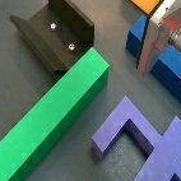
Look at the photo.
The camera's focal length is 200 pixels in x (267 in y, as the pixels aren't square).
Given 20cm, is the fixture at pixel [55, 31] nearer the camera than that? no
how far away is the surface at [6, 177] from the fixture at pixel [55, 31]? 19.9cm
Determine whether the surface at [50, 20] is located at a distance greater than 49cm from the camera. no
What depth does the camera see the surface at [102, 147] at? 26.0cm
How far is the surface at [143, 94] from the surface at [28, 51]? 20.4cm
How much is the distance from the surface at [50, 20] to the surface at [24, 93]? 11.5cm
